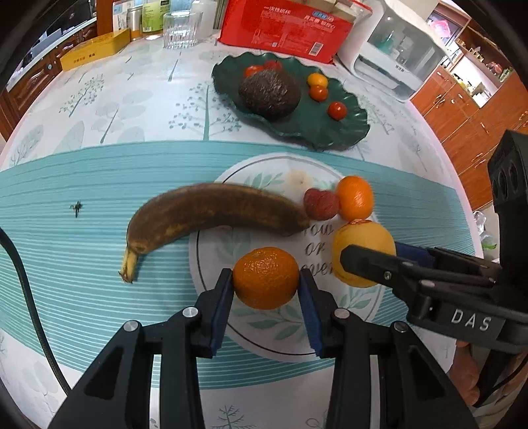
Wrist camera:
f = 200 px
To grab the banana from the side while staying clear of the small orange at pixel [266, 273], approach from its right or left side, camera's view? left
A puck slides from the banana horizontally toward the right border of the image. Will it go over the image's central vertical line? yes
